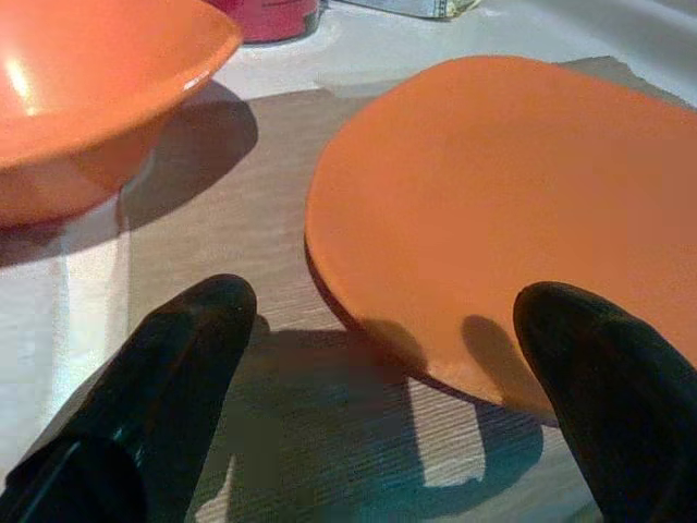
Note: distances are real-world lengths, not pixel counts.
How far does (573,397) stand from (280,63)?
299mm

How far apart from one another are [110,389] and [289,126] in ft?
0.67

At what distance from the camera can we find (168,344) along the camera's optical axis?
0.07 meters

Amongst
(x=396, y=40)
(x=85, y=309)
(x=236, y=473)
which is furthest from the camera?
(x=396, y=40)

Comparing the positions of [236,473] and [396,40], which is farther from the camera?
[396,40]

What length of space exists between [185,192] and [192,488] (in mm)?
153

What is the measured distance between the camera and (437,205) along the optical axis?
175 mm

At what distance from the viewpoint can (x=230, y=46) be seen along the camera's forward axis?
173 mm

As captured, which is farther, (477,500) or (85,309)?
(85,309)

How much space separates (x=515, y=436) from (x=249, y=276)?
4.05 inches

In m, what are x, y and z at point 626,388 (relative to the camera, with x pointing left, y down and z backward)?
(-0.042, 0.020, -0.067)

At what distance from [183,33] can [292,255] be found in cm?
12.4

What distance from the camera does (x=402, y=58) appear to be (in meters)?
0.33

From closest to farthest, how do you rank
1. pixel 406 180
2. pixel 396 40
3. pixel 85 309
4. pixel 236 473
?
pixel 236 473
pixel 85 309
pixel 406 180
pixel 396 40

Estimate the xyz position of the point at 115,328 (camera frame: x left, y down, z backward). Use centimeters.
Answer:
(8.0, 2.3, -14.8)

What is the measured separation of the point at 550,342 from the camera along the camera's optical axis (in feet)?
0.29

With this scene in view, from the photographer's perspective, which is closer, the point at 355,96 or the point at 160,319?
the point at 160,319

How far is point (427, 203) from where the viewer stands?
0.17m

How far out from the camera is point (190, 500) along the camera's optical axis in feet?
0.23

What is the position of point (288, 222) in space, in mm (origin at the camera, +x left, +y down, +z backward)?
(27, -15, -185)

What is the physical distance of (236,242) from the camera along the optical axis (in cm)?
17.7

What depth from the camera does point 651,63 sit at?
0.30m

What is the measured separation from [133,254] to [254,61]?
0.20 metres
